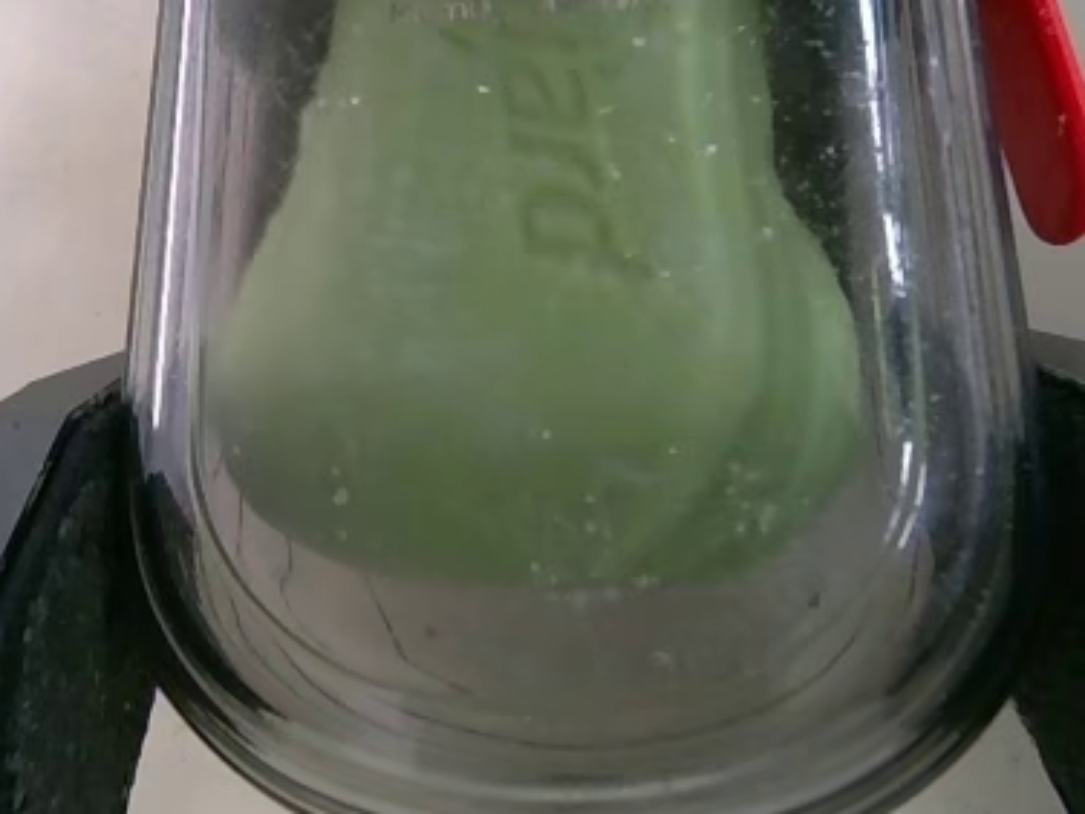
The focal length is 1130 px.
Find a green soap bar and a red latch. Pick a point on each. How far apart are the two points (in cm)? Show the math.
Green soap bar: at (532, 339), depth: about 7.2 cm
Red latch: at (1046, 116), depth: about 7.9 cm
Gap in the image plane: about 4.0 cm
Depth gap = 7.9 - 7.2 = 0.7 cm
Distance = sqrt(gap in the image plane^2 + depth gap^2) = sqrt(4.0^2 + 0.7^2) = 4.1 cm
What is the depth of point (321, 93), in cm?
8.0
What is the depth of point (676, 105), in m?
0.07
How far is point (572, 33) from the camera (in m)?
0.08
